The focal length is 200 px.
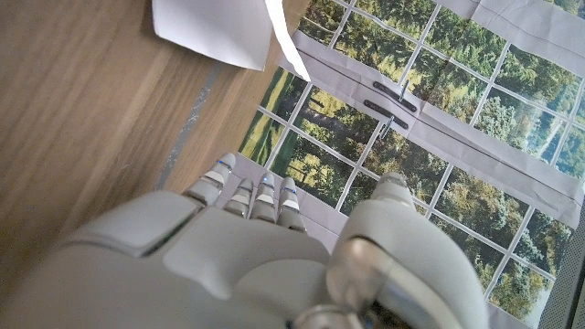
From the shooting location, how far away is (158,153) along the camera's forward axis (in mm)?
201

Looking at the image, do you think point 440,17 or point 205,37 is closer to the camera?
point 205,37

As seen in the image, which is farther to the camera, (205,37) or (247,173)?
(247,173)

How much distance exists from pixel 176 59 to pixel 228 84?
120 mm

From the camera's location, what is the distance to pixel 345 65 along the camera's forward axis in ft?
1.694

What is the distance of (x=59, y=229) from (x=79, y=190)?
2.6 centimetres

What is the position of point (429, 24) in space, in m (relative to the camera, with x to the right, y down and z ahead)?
(0.341, -0.350, 0.523)

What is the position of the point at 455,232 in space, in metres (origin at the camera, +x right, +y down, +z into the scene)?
(0.383, 0.136, 0.490)

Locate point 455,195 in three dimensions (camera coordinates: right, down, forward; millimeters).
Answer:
(388, 53, 496)

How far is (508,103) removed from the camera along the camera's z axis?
0.502 m

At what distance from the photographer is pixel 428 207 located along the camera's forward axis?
497 mm

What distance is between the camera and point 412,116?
1.667 feet

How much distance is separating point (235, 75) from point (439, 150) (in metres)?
0.495

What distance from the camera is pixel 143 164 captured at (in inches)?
7.38

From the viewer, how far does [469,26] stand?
20.55 inches

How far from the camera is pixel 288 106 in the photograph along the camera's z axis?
0.512 metres

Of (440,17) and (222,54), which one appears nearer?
(222,54)

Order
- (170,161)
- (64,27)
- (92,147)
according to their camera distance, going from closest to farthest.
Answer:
1. (64,27)
2. (92,147)
3. (170,161)

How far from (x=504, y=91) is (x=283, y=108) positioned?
1.799ft

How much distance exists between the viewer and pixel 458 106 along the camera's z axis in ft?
1.658

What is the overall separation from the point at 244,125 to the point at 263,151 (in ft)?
0.258

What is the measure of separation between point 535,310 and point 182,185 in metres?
0.788

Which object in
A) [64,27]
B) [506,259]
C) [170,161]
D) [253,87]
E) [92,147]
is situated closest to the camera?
[64,27]
